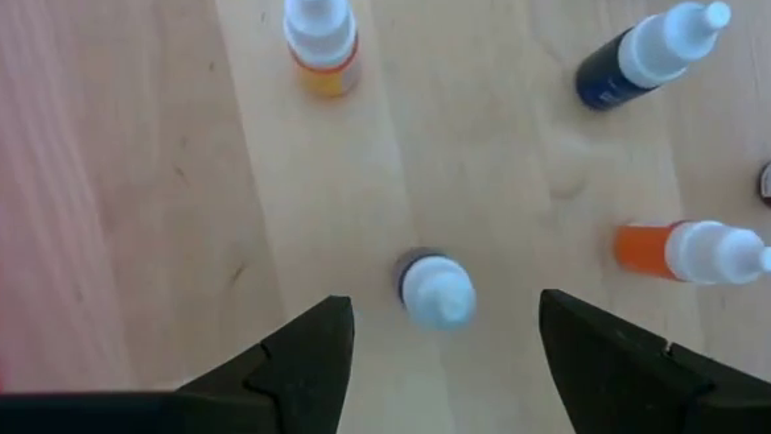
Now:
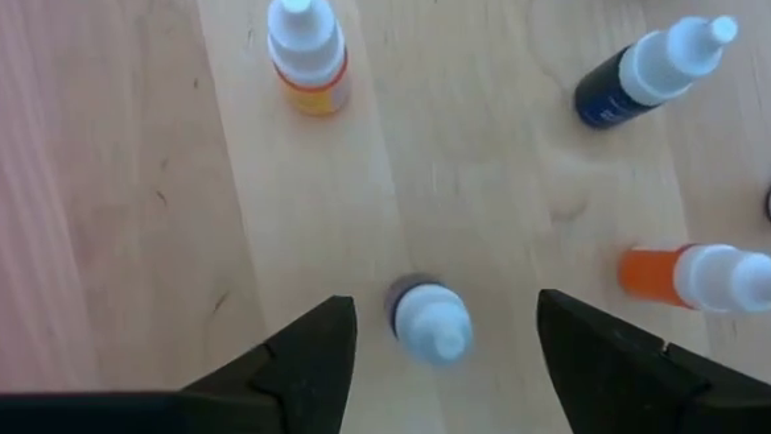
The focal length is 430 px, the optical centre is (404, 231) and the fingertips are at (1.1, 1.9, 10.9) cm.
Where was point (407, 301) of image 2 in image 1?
[413, 272]
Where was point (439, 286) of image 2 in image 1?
[443, 258]
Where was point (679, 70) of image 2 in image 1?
[675, 54]
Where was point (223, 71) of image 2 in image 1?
[239, 54]
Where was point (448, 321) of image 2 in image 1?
[452, 290]
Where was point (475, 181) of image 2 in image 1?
[478, 160]
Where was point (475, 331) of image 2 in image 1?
[478, 298]
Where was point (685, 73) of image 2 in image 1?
[681, 57]
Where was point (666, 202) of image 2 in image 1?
[661, 181]
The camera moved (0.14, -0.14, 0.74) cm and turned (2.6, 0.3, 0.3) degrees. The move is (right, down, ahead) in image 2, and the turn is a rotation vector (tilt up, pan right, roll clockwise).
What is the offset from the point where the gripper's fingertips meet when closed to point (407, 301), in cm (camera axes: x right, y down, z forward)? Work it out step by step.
Match in image 1: (413, 272)
Lens distortion: small
With the camera's turn undone = (413, 272) rotated by (-2.6, -0.3, -0.3) degrees = (411, 292)
Shift in y = 292 - 301 = -9 px, too small to triangulate
Estimated depth ~ 10.8 cm
Right of the camera = (x - centre x) * depth / focal length = (407 - 404) * 10.8 / 430 = 0.1 cm
Down from the camera = (y - centre y) * depth / focal length = (301 - 231) * 10.8 / 430 = 1.8 cm
From the fingertips = (right, down, depth) - fingertips = (0.1, 1.8, 10.8) - (1.1, 1.9, 10.9) = (-1.0, -0.1, -0.1) cm
If I closed now, would that point be between the fingertips? yes
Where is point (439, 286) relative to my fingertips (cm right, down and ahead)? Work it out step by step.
Match in image 1: (443, 258)
Lens distortion: small
With the camera's turn undone = (443, 258) rotated by (-2.6, -0.3, -0.3) degrees = (441, 277)
Shift in y = 277 - 286 = -9 px, too small to triangulate
Estimated depth ~ 11.4 cm
Right of the camera = (x - centre x) * depth / focal length = (439 - 404) * 11.4 / 430 = 0.9 cm
Down from the camera = (y - centre y) * depth / focal length = (286 - 231) * 11.4 / 430 = 1.5 cm
From the fingertips = (right, down, depth) - fingertips = (0.9, 1.5, 11.4) - (1.1, 1.9, 10.9) = (-0.2, -0.4, 0.5) cm
If I closed now, would that point be between the fingertips? maybe
